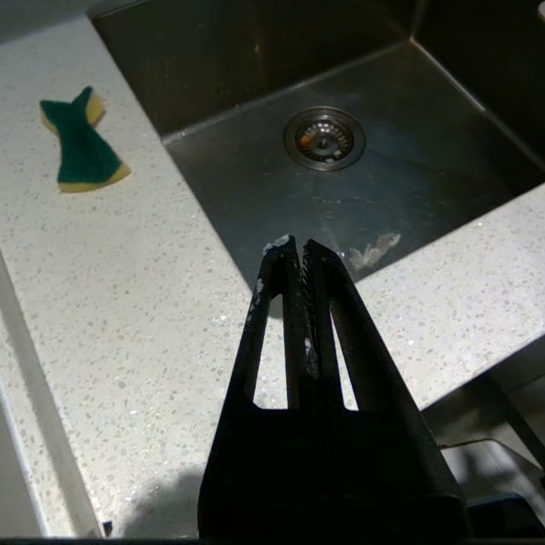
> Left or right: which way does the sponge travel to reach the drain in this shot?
Right
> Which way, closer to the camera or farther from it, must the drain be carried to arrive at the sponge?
Closer
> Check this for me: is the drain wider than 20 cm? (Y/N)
N
